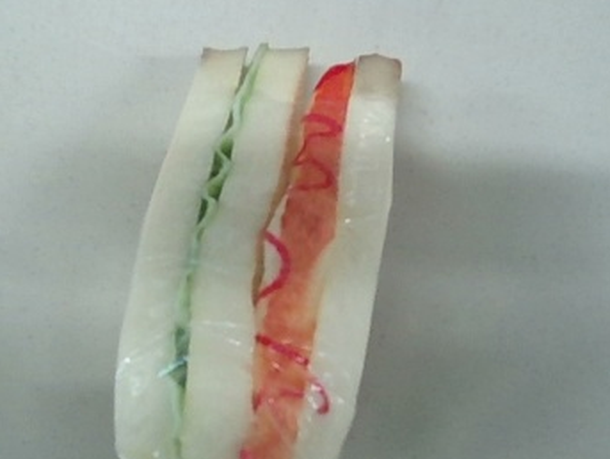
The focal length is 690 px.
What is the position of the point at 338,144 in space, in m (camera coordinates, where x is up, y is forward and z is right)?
(0.018, 0.148, 0.007)

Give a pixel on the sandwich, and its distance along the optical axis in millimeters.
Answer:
[264, 335], 123 millimeters

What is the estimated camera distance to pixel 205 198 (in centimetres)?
13.7

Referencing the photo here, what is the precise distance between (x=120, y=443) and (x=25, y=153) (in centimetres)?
11.2

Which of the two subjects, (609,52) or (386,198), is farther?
(609,52)

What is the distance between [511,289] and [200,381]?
0.123 m

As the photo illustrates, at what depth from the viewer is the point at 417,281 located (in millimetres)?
210

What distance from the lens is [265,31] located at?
192 mm

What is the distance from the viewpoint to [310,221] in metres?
0.136

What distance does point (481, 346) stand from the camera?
216 millimetres

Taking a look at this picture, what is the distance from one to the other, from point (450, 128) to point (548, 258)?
5.0 cm

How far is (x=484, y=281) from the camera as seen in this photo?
21.1 cm

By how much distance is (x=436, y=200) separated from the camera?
0.204m

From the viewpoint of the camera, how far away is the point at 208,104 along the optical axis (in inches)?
6.21

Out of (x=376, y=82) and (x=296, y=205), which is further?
(x=376, y=82)

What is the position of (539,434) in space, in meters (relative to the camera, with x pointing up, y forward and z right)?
(-0.067, 0.224, 0.076)

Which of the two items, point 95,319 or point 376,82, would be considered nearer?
point 376,82
